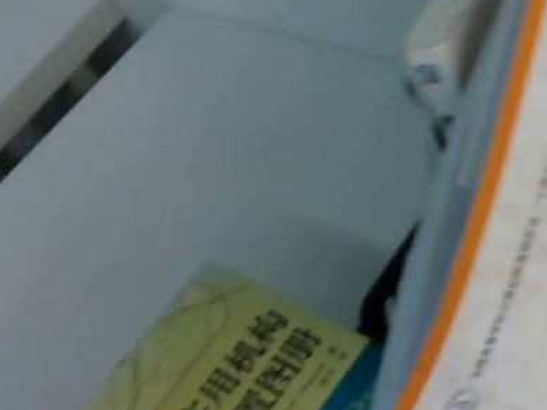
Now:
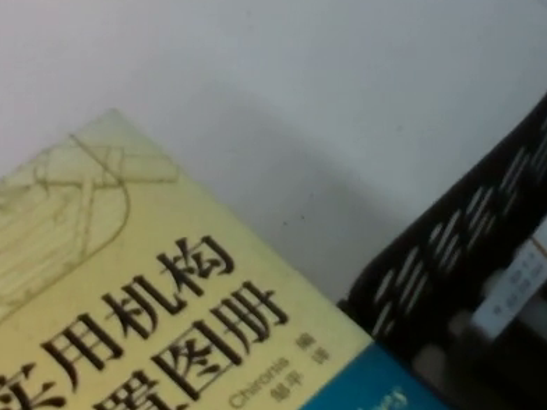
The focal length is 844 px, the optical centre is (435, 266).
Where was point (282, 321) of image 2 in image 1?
[318, 343]
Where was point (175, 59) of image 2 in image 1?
[266, 211]
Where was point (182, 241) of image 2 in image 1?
[258, 317]
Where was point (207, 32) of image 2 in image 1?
[282, 187]
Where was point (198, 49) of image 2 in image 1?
[279, 200]
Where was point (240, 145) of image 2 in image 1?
[317, 253]
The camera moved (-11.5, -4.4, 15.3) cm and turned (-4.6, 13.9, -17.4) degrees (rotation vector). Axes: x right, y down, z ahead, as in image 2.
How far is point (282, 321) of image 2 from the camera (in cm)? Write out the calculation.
In image 1: (318, 343)
Lens distortion: small
With the camera's turn undone = (318, 343) rotated by (4.6, -13.9, 17.4) degrees = (92, 205)
Shift in x = 92 - 282 = -190 px
Pixels from centre = 92 - 435 = -343 px
Depth = (focal length × move right - pixels from centre × move ahead) / shift = (844 × (-11.5) - (-343) × 15.3) / (-190) = (-9706 - (-5247.9)) / (-190) = -4458.1 / (-190) = 23.5 cm
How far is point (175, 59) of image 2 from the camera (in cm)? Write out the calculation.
In image 1: (266, 211)
Lens distortion: small
With the camera's turn undone = (266, 211) rotated by (4.6, -13.9, 17.4) degrees = (76, 50)
Shift in x = 76 - 175 = -99 px
Pixels from centre = 76 - 435 = -359 px
Depth = (focal length × move right - pixels from centre × move ahead) / shift = (844 × (-11.5) - (-359) × 15.3) / (-99) = (-9706 - (-5492.7)) / (-99) = -4213.3 / (-99) = 42.6 cm
